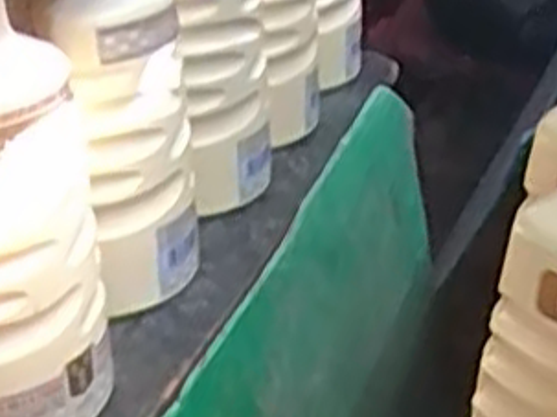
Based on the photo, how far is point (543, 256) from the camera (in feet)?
1.288

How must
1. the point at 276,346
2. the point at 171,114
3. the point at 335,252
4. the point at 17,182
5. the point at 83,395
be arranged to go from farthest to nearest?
the point at 335,252 > the point at 276,346 > the point at 171,114 > the point at 83,395 > the point at 17,182

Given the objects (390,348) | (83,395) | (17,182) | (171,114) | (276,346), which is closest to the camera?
(17,182)

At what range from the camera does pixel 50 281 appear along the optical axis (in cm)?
49.4

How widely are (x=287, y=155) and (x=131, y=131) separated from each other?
0.685 ft

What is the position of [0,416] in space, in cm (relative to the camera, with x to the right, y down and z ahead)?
(-12.0, 9.0, 50.0)

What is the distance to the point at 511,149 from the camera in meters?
0.964

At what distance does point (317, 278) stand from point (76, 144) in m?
0.259

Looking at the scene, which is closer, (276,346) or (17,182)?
(17,182)

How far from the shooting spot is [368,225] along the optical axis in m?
0.813

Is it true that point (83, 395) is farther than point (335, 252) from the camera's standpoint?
No

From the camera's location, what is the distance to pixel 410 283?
90.7 cm

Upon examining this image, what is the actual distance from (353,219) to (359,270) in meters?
0.035

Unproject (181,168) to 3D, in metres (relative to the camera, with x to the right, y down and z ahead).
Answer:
(-0.051, -0.021, 0.611)

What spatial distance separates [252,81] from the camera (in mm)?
689

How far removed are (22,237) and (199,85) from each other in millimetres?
228

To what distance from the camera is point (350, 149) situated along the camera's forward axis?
785 mm

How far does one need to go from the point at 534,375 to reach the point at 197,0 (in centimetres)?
32.0

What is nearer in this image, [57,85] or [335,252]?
[57,85]

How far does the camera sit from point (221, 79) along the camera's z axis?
0.681 m

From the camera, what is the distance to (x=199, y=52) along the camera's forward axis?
26.63 inches

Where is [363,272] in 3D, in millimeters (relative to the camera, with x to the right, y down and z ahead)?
(58, 44, 798)

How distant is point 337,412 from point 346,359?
3.6 centimetres
